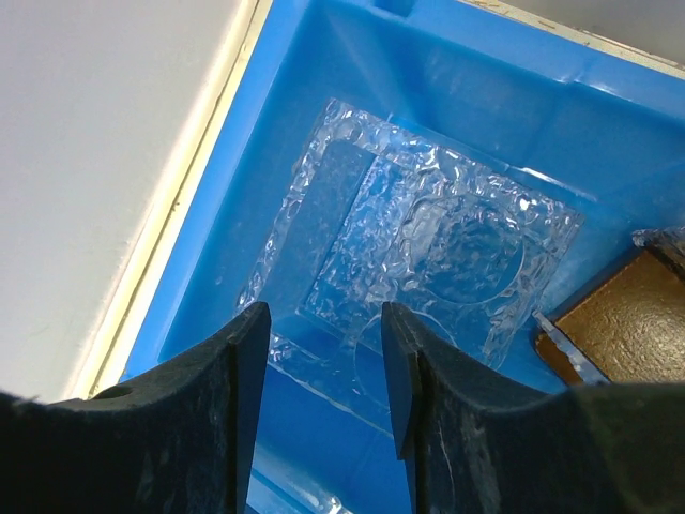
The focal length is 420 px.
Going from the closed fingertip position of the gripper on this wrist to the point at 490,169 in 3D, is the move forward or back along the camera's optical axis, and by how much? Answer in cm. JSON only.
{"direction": "forward", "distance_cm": 4.6}

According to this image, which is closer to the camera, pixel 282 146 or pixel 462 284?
pixel 282 146

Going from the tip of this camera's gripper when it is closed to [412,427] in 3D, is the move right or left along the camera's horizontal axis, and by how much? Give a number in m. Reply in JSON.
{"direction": "right", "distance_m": 0.022}

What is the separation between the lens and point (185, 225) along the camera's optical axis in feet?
0.453

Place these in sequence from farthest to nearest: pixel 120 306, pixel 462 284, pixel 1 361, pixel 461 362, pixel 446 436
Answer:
pixel 120 306 → pixel 1 361 → pixel 462 284 → pixel 461 362 → pixel 446 436

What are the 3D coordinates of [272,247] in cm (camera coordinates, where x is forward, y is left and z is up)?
(16.5, 2.8, 0.4)

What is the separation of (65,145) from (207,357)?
185 millimetres

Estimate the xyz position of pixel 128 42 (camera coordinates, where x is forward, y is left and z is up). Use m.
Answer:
(0.216, 0.112, 0.112)

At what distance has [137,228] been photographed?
28.5cm

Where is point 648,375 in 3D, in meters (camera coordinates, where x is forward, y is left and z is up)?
(0.176, -0.129, -0.049)

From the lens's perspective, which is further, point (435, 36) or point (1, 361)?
point (1, 361)

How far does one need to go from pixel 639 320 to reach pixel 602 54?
125 mm

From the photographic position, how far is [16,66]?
0.589ft

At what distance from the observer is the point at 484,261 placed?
195mm

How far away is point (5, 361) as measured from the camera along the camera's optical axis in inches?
9.97

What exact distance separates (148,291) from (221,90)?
0.485 ft

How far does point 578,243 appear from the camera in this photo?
0.195 metres

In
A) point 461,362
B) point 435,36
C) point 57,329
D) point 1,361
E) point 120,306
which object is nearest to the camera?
point 461,362

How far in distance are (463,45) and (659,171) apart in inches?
2.82

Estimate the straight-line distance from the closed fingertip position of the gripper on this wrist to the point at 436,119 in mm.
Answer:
98

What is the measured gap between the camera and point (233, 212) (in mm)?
139

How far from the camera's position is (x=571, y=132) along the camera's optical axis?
0.130m

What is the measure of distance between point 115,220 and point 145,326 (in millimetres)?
154

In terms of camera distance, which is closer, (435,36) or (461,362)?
(461,362)

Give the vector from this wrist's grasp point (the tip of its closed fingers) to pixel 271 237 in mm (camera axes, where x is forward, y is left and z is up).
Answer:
(12, 21, 27)

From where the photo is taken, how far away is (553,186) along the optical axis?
192 millimetres

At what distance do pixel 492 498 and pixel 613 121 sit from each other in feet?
0.334
